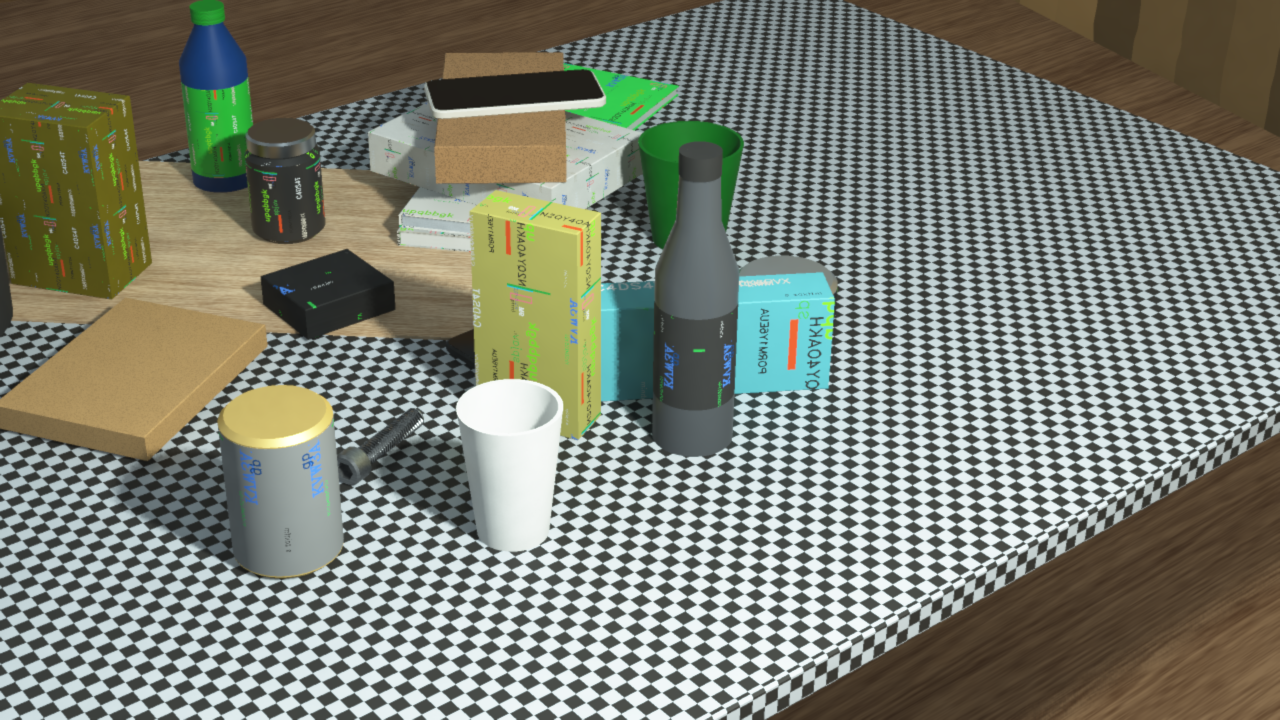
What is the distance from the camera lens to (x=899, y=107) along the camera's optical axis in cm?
195.6

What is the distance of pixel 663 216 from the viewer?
1.649 m

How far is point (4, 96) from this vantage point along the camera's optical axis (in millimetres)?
3810

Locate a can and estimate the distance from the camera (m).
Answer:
(281, 481), 1.214 m

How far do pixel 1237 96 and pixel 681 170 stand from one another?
2.773m

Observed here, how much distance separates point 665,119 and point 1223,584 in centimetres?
105.4

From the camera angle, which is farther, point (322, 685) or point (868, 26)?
point (868, 26)

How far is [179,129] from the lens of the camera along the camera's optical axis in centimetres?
367.9

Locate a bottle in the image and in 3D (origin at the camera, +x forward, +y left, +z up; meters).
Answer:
[215, 101], at (1.712, 0.383, 0.233)

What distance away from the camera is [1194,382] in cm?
148.8

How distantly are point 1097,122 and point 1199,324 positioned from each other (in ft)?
1.370

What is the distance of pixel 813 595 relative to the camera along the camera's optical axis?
124.8 centimetres

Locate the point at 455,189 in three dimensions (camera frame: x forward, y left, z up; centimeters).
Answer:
(168.2, 16.4, 15.1)

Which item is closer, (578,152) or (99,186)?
(99,186)

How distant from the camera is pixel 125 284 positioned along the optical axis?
1.595 metres

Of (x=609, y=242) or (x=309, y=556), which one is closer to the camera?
(x=309, y=556)

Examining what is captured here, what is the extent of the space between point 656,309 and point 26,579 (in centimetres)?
46.5

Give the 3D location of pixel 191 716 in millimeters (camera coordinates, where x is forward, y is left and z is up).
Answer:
(1139, 269, -214)

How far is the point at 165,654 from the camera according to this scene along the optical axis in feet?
3.899
